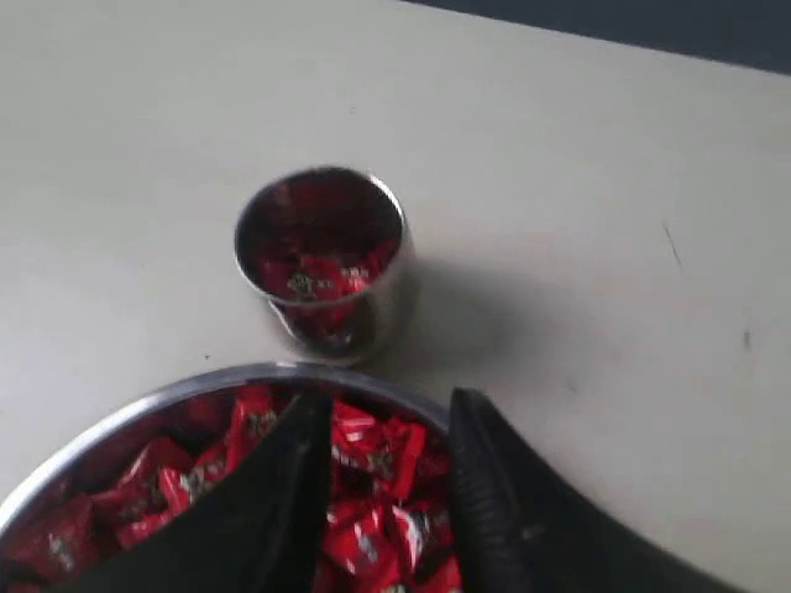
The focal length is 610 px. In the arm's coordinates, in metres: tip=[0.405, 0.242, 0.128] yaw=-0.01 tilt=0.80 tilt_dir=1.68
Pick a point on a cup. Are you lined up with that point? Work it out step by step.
Cup: pixel (372, 319)
Where the gripper would land if it went straight down: (422, 495)
Gap right in the picture ≈ -0.018 m
Gap up in the picture ≈ 0.063 m
Picture right, in the arm's axes = (cos(yaw), sin(yaw)) = (cos(-0.01), sin(-0.01)) = (1.000, -0.010)
Picture up, in the arm's axes = (-sin(yaw), cos(yaw)) = (0.010, 1.000)
Move = gap right * picture right + gap up * picture up = -0.018 * (1.000, -0.010) + 0.063 * (0.010, 1.000) = (-0.017, 0.063) m
New position = tip + move = (0.405, 0.242) + (-0.017, 0.063) = (0.388, 0.305) m
Length of the move = sqrt((-0.017)^2 + 0.063^2) = 0.065 m
Lined up (within 0.02 m)? 0.065 >= 0.02, so no
